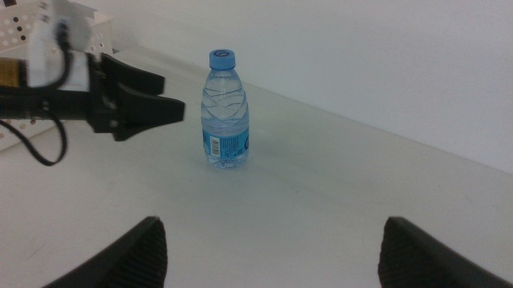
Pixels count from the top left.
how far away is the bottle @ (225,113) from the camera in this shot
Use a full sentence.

In this image, the depth of the bottle @ (225,113) is roughly 18.1 inches.

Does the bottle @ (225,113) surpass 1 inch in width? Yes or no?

yes

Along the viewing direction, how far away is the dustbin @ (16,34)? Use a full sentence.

The image puts the dustbin @ (16,34) at a depth of 25.2 inches.

